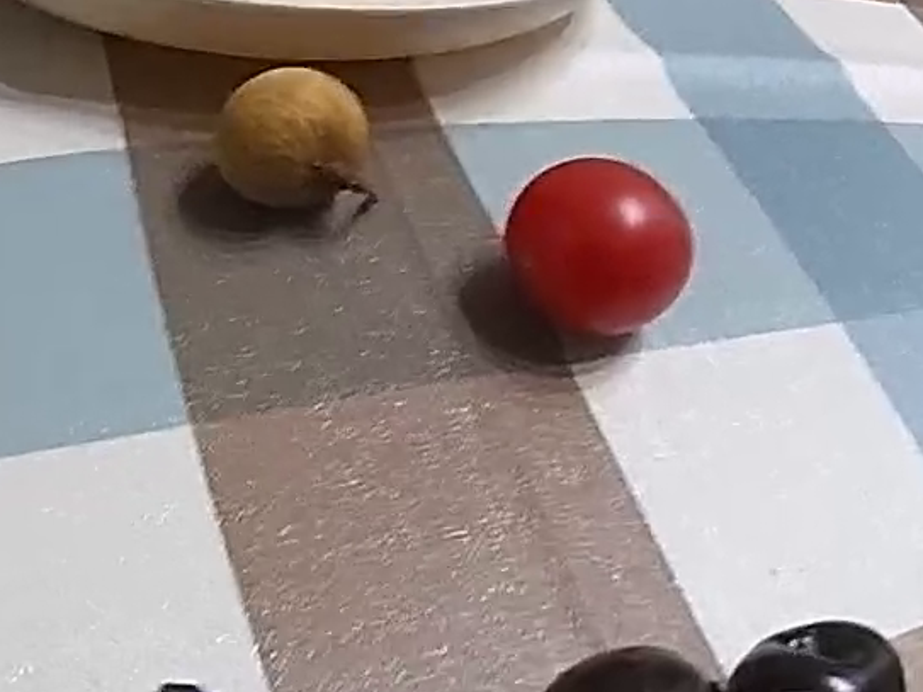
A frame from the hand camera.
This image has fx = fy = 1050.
With x increasing rightward in the image, would sorting the list [the small tan fruit at (293, 135), the red tomato at (595, 233)] by descending x leave it unchanged?
Answer:
No
Suppose a pointer is wrongly resting on the small tan fruit at (293, 135) instead of the red tomato at (595, 233). To fix it, should it slide left or right in the picture?
Answer:
Right
